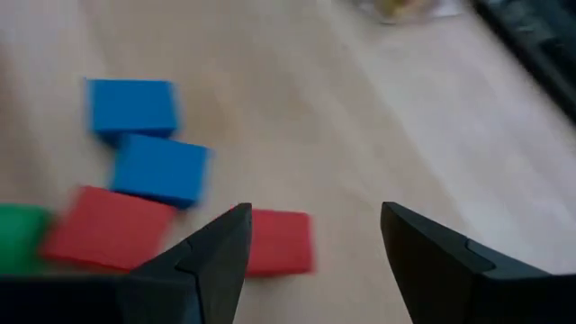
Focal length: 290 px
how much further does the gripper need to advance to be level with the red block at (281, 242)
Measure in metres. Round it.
The forward offset of the red block at (281, 242) from the gripper's fingertips along the tool axis is 0.02 m.
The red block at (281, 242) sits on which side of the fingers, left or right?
To center on the red block at (281, 242), the arm must translate left.
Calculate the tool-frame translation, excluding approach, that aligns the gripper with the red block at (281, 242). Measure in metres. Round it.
The sideways and vertical offset from the gripper's axis to the red block at (281, 242) is 0.02 m to the left and 0.03 m down.
